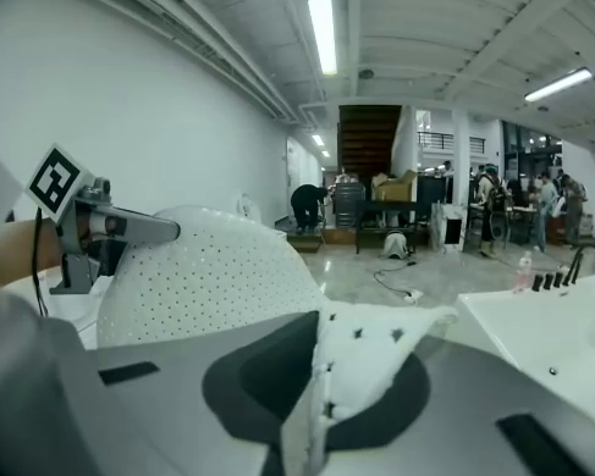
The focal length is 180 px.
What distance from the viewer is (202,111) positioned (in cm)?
177.3

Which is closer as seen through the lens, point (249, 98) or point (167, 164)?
point (167, 164)

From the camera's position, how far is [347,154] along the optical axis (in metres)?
4.187

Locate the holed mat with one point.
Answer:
(353,366)

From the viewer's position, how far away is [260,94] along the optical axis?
252.6cm

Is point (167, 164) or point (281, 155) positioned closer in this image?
point (167, 164)

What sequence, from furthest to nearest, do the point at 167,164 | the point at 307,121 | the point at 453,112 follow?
the point at 307,121 > the point at 453,112 > the point at 167,164

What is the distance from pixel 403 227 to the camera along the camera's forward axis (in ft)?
9.436

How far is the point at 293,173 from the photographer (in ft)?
15.938

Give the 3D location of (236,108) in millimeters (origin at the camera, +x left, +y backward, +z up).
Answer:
(954, -2300, 1864)

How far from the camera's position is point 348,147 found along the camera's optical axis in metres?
3.995

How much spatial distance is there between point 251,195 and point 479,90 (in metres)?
4.471

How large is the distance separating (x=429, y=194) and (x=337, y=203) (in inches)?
71.28

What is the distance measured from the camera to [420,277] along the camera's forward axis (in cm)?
191.7

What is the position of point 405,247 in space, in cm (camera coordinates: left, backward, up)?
(-156.0, -240.6, -15.8)

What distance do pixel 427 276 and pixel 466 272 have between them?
61.7 cm

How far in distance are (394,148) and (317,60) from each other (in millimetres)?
3027

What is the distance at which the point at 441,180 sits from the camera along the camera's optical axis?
2.737 m
